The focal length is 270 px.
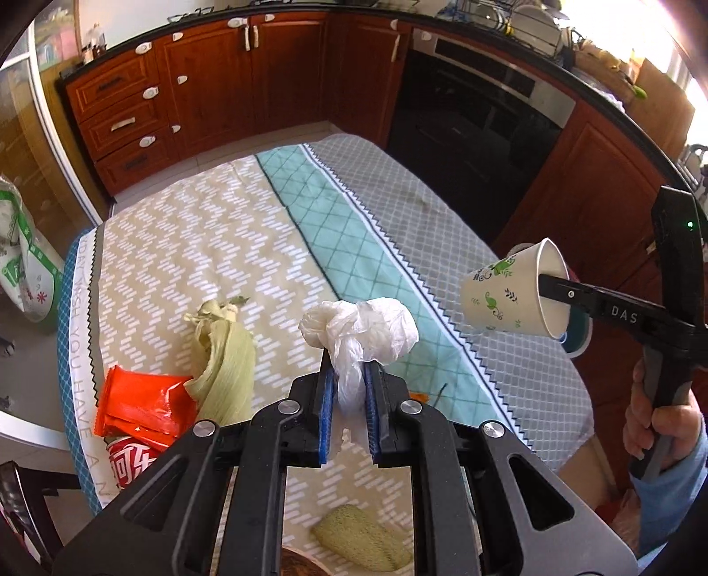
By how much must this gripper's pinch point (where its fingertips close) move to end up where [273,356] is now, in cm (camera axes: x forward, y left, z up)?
(9.9, 6.4, -2.5)

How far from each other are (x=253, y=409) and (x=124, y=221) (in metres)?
0.331

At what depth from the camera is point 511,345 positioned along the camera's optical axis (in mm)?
255

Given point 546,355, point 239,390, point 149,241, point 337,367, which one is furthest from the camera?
point 149,241

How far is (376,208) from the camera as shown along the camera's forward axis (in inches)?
13.41

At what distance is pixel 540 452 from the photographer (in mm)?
191

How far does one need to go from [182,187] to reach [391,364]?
1.210 ft

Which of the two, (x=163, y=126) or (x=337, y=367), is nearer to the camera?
(x=337, y=367)

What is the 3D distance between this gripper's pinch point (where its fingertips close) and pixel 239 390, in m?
0.095

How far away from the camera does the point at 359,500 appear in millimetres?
170

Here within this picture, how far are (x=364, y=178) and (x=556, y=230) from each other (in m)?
0.552

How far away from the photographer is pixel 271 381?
0.716 ft

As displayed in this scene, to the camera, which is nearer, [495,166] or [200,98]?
[495,166]

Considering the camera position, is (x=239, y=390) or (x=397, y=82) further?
(x=397, y=82)

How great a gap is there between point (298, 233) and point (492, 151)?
65.3 cm

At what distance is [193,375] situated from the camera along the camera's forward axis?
18.9 cm

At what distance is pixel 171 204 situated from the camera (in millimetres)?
315

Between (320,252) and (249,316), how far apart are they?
102mm

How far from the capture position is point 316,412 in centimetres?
7.5

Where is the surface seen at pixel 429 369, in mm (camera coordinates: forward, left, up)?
(236, -77, -74)

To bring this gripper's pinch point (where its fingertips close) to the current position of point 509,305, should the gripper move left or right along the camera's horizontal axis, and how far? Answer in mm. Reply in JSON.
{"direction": "right", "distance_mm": 123}

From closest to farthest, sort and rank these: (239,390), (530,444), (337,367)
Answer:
(337,367) → (239,390) → (530,444)

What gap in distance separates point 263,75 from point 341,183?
101.7 cm

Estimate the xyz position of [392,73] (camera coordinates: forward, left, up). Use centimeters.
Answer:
(75.1, -16.7, 77.4)

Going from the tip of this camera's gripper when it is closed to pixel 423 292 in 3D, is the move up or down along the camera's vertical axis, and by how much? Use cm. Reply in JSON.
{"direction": "up", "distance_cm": 3.1}

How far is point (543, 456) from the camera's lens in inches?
7.40

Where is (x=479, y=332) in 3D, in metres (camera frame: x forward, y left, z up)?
(0.259, -0.139, -0.046)
